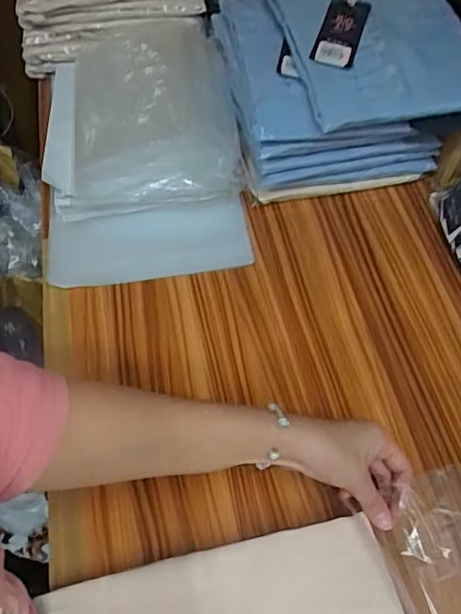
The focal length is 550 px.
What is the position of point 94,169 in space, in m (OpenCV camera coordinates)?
(-0.161, -0.163, 0.652)

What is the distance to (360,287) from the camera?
0.614 m

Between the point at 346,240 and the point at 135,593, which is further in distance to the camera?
the point at 346,240

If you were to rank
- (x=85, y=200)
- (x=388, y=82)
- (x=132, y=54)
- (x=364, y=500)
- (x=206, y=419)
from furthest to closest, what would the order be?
1. (x=132, y=54)
2. (x=85, y=200)
3. (x=388, y=82)
4. (x=364, y=500)
5. (x=206, y=419)

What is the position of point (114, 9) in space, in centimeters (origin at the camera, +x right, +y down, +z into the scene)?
(-16.0, -41.1, 76.9)

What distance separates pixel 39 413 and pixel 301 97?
1.421ft

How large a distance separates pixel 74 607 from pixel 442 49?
2.157 ft

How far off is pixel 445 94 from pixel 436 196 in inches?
5.07

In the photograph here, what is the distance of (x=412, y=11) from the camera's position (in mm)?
663

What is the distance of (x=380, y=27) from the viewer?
2.079 feet

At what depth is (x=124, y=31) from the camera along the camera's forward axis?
0.794 m

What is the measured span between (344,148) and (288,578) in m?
0.448

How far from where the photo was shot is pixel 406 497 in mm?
438

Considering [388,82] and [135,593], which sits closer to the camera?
[135,593]

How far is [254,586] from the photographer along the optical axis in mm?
414

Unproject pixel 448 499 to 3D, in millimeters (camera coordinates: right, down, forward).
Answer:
(178, 157, 446)

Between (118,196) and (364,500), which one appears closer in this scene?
(364,500)

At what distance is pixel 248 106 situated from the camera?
0.624 meters

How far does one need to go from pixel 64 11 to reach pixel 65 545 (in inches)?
26.96

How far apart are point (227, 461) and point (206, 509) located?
0.316 ft

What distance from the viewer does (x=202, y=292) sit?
608 millimetres

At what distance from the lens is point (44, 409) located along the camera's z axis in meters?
0.341

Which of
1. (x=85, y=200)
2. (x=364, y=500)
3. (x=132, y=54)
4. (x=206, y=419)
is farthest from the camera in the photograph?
(x=132, y=54)
